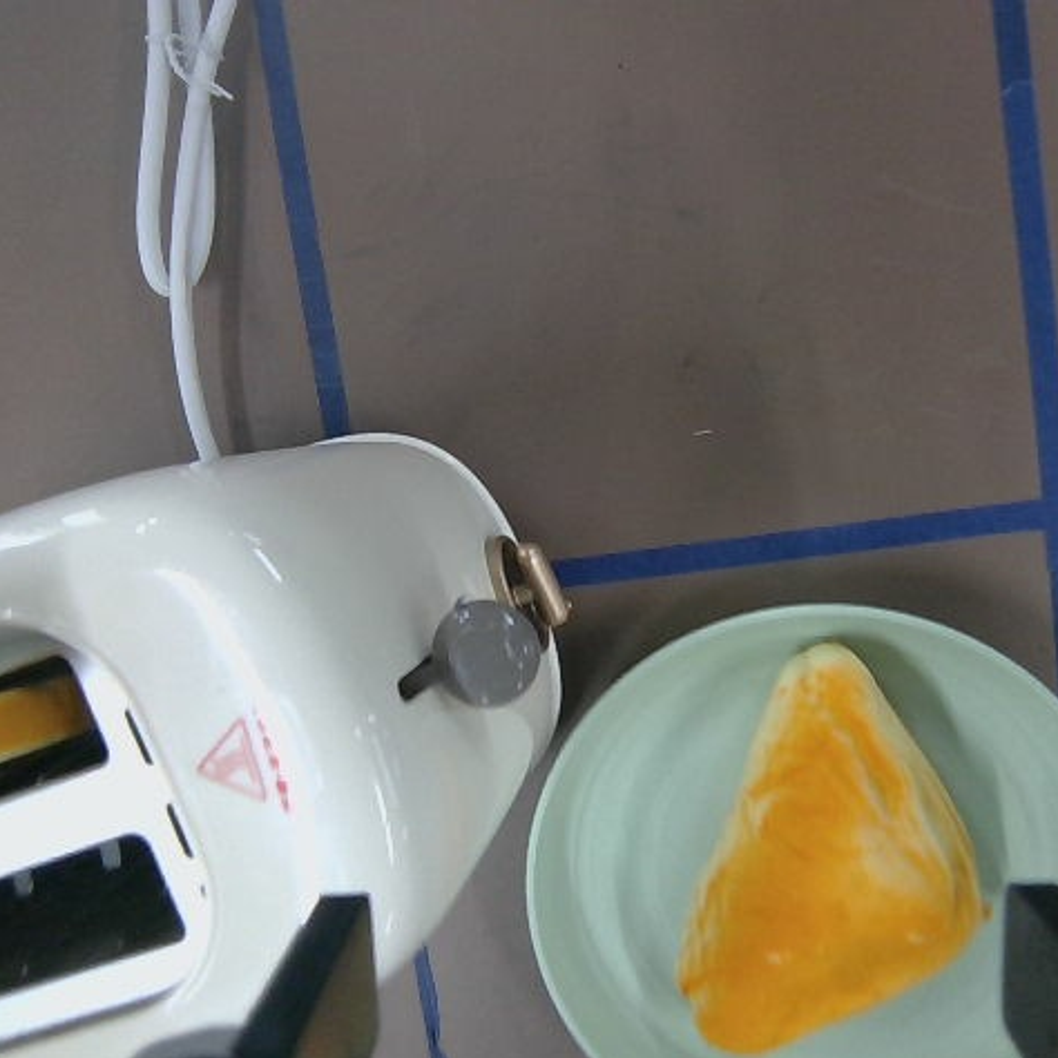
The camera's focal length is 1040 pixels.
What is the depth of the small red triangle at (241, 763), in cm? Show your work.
Actual size: about 1.2 cm
Endpoints: (216, 742), (262, 781)
Apparent size = sqrt((262 - 216)^2 + (781 - 742)^2) = 60 px
Distance = focal length * actual size / apparent size = 1040 * 1.2 / 60 = 20.8 cm
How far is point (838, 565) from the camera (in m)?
0.349
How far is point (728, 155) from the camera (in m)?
0.336
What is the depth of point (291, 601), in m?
0.205
